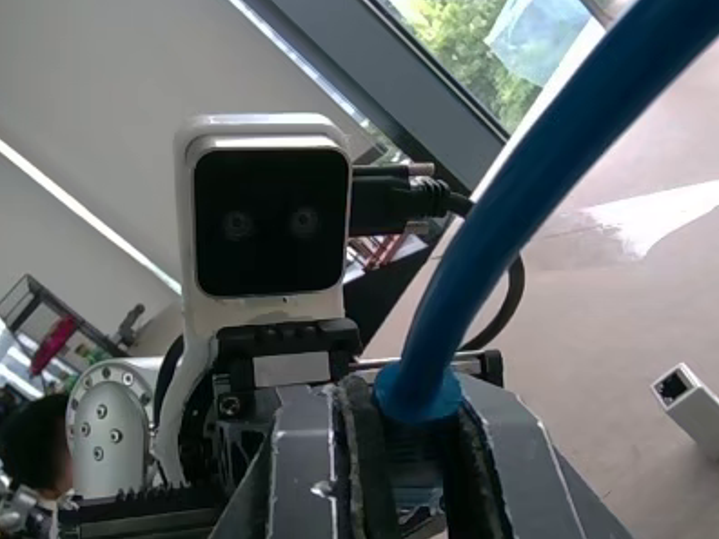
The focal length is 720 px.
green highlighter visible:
False.
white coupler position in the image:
<698, 411>
